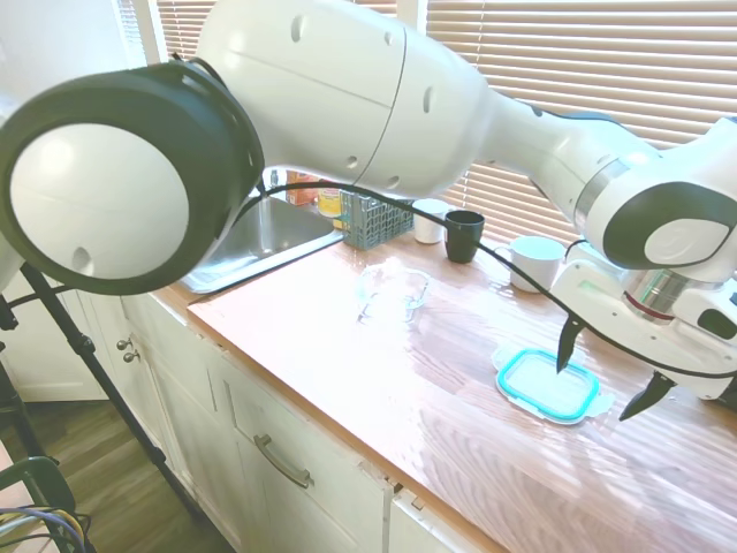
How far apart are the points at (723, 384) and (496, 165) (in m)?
0.30
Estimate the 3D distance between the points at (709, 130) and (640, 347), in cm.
23.1
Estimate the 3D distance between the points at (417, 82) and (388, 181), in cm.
5.9
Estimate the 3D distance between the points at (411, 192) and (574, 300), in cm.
33.3
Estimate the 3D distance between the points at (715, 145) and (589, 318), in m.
0.23
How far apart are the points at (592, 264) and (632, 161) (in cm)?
16.3
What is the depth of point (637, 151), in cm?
37.2
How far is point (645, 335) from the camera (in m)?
0.48
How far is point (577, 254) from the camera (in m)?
0.53
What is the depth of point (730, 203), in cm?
34.6
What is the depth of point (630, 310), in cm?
48.8
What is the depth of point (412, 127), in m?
0.26
